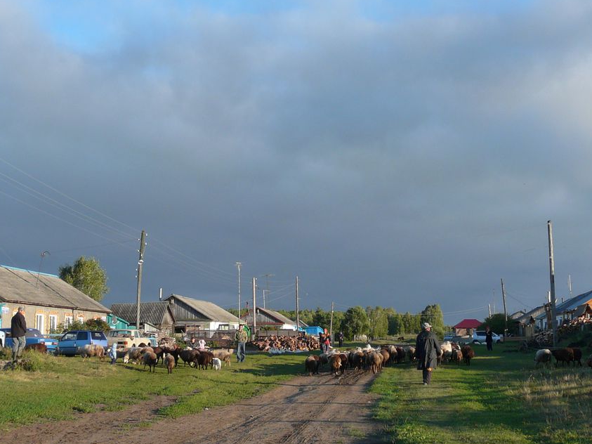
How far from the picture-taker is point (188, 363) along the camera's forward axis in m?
26.6

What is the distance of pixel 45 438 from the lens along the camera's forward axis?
10.4m

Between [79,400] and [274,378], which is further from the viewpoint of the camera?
[274,378]

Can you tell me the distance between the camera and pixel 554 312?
38.1 metres

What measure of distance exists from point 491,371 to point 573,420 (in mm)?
13490

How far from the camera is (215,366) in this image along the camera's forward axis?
2477 centimetres

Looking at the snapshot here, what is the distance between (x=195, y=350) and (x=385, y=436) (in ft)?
53.6

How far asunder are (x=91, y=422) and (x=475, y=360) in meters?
23.7

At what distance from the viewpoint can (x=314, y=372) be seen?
24.9 m

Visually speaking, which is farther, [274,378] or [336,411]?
[274,378]

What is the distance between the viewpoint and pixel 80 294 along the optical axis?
2159 inches

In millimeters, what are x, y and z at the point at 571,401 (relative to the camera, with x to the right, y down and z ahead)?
(6702, 4358, 14383)

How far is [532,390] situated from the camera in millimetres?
16702

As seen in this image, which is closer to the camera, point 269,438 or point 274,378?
point 269,438

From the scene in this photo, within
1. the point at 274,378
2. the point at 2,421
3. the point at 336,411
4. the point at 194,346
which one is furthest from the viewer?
the point at 194,346

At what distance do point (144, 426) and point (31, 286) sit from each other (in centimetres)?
3866

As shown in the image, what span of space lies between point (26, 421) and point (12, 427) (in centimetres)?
58

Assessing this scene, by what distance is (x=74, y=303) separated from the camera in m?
48.1

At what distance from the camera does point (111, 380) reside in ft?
64.6

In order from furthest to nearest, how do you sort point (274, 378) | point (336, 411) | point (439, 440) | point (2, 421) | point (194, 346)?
point (194, 346) → point (274, 378) → point (336, 411) → point (2, 421) → point (439, 440)

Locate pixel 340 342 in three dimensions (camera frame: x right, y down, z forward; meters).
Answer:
(3.75, 10.02, 49.68)

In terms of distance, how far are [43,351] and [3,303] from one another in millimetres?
15141

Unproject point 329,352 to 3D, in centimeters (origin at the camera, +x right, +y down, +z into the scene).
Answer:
(159, 626, 2872)
